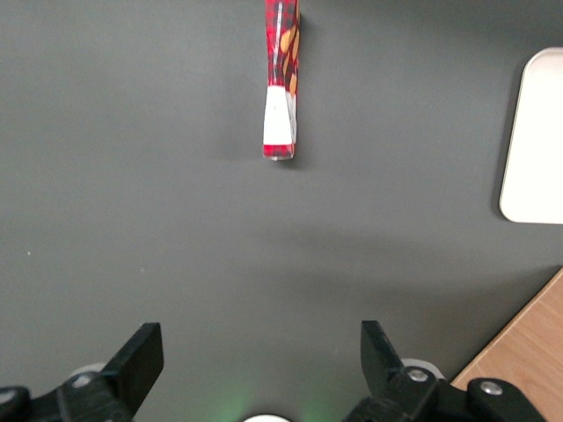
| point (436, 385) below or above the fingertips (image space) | below |
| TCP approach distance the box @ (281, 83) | 31 cm |
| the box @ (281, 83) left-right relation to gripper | right |
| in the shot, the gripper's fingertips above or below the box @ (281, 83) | below |
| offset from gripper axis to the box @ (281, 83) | right: 1 cm; up: 17 cm |
